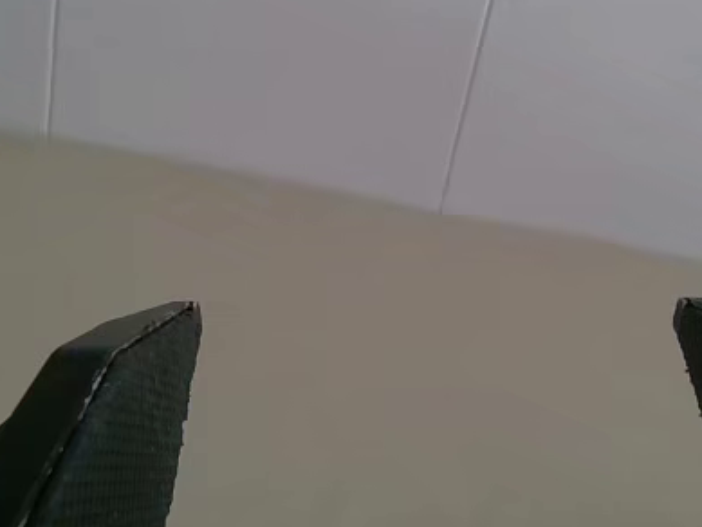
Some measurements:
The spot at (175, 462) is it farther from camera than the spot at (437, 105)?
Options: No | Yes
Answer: No
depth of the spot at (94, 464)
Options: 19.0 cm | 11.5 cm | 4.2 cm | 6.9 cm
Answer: 6.9 cm
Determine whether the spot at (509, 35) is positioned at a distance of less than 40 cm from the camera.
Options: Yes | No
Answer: No
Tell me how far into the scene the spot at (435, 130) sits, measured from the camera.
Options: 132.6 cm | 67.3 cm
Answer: 67.3 cm
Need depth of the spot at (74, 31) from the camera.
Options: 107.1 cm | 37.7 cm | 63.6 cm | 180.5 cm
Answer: 63.6 cm
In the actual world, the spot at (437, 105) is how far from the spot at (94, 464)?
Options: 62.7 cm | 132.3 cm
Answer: 62.7 cm
